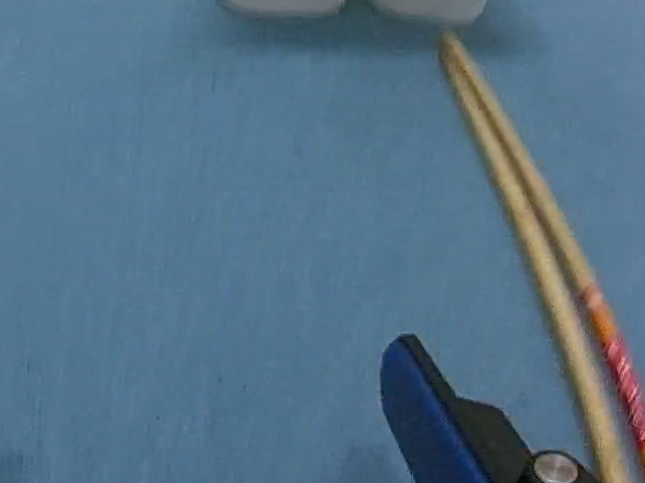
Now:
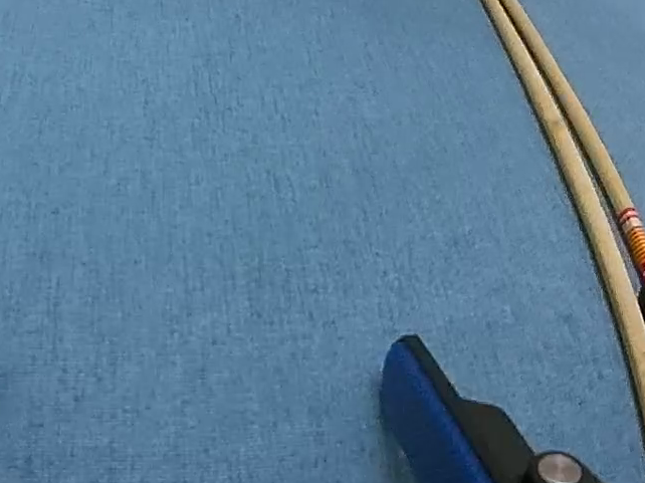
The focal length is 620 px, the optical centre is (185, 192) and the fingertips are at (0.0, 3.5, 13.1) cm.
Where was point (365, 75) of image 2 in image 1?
[336, 178]
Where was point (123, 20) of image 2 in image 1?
[108, 136]
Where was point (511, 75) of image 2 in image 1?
[479, 166]
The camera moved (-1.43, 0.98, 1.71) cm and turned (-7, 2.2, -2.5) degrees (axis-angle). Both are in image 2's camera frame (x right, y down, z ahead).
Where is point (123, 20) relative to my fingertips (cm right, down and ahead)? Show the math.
In image 1: (108, 136)
Lens distortion: small
With the camera's turn undone = (108, 136) rotated by (7, -2.2, 2.5) degrees = (86, 54)
Shift in x = 86 - 123 = -37 px
Pixels from centre = 86 - 185 = -99 px
Depth = (focal length * move right - pixels from centre * move ahead) / shift = (620 * (-1.43) - (-99) * 1.71) / (-37) = (-886.6 - (-169.29)) / (-37) = -717.31 / (-37) = 19.4 cm
Right of the camera = (x - centre x) * depth / focal length = (123 - 185) * 19.4 / 620 = -1.9 cm
Down from the camera = (y - centre y) * depth / focal length = (20 - 192) * 19.4 / 620 = -5.4 cm
Offset = (right, down, depth) - fingertips = (-1.9, -5.4, 19.4) - (0.0, 3.5, 13.1) = (-1.9, -8.9, 6.3) cm
Between the fingers? no
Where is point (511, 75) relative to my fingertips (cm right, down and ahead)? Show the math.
In image 1: (479, 166)
Lens distortion: too large to triangulate
Depth ~ 19.1 cm
Right of the camera ~ 11.3 cm
Down from the camera ~ -4.0 cm
Offset = (right, down, depth) - fingertips = (11.3, -4.0, 19.1) - (0.0, 3.5, 13.1) = (11.3, -7.5, 6.0) cm
Between the fingers? no
